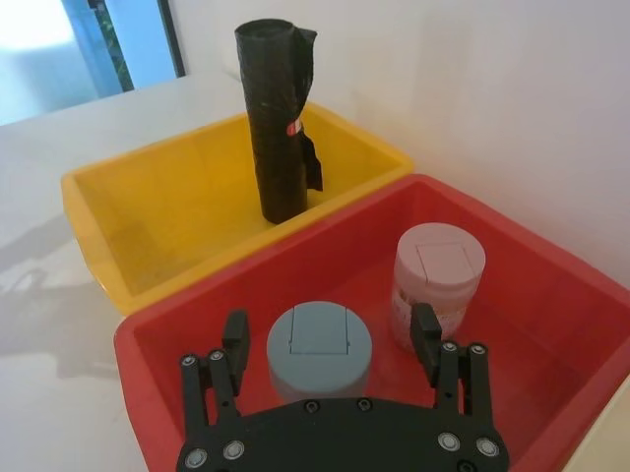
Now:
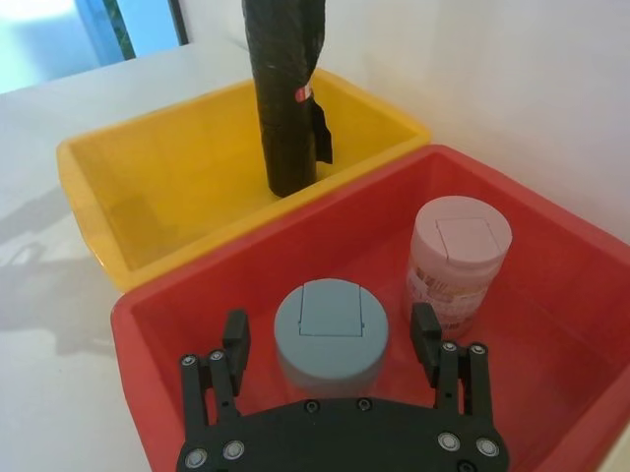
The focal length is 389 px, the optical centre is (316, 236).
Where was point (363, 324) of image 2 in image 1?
[349, 343]
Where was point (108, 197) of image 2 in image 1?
[109, 224]
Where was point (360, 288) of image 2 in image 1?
[347, 310]
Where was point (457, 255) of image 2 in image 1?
[435, 277]
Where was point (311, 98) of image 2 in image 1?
[301, 132]
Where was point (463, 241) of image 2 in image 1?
[440, 265]
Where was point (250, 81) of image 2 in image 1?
[244, 115]
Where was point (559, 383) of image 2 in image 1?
[536, 397]
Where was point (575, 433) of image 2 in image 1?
[542, 439]
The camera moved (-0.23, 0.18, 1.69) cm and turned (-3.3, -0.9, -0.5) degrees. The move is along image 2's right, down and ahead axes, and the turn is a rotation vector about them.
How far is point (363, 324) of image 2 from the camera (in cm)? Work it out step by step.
In image 1: (349, 343)
Lens distortion: small
With the camera's turn undone = (349, 343) rotated by (3.3, 0.9, 0.5) degrees = (354, 320)
Shift in x = 354 - 363 = -9 px, too small to triangulate
Estimated depth ~ 16.2 cm
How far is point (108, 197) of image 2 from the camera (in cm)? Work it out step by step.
In image 1: (109, 224)
Lens distortion: small
With the camera's turn undone = (109, 224) rotated by (3.3, 0.9, 0.5) degrees = (116, 200)
Shift in x = 116 - 108 = 8 px, too small to triangulate
Estimated depth ~ 32.5 cm
